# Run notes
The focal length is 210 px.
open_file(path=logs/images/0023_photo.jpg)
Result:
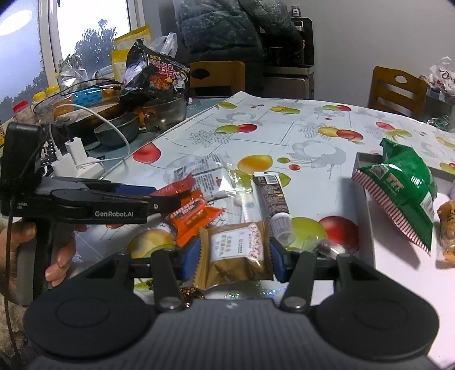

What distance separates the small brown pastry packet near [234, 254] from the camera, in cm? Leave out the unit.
13.1
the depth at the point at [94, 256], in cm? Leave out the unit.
20.2
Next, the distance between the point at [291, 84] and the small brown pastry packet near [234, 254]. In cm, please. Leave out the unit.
112.6
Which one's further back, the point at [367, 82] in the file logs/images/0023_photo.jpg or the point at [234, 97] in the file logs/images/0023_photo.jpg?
point at [367, 82] in the file logs/images/0023_photo.jpg
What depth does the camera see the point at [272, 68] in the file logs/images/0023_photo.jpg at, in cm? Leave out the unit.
103.3
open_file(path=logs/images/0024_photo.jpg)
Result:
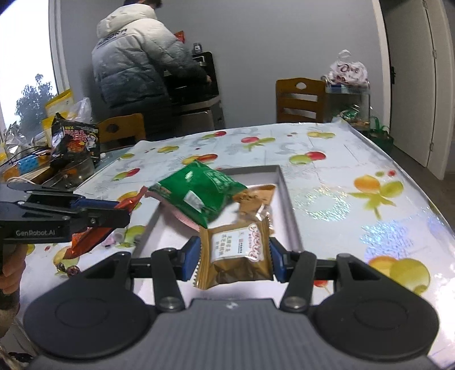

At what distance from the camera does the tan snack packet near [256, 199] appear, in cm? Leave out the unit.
28.9
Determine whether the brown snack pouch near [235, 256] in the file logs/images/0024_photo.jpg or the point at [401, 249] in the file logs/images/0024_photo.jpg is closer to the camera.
brown snack pouch near [235, 256] in the file logs/images/0024_photo.jpg
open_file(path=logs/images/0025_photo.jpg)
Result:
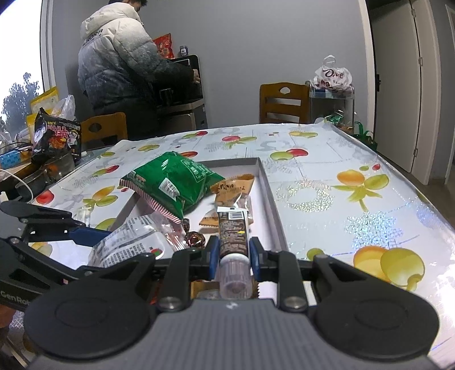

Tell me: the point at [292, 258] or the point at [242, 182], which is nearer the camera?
point at [292, 258]
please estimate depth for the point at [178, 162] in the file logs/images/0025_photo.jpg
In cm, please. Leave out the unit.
29.1
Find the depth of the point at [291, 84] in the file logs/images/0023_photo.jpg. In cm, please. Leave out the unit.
101.5
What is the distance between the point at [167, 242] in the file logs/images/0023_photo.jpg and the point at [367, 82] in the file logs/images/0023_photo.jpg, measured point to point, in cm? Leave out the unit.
151.9
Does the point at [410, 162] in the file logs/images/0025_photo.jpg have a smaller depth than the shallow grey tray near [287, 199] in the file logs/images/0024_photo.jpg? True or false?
False
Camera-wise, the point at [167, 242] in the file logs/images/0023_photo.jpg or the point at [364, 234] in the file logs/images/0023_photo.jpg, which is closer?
point at [364, 234] in the file logs/images/0023_photo.jpg
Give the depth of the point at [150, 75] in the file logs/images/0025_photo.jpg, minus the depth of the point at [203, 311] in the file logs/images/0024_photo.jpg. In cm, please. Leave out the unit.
78.4
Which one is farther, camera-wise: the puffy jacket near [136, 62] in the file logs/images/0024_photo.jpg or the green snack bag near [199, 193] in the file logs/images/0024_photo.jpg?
puffy jacket
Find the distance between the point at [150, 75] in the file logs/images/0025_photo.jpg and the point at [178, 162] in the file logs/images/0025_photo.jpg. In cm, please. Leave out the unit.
80.4
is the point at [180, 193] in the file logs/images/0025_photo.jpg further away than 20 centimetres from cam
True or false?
True
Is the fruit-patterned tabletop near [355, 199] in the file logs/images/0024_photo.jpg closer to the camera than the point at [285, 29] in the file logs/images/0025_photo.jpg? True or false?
True
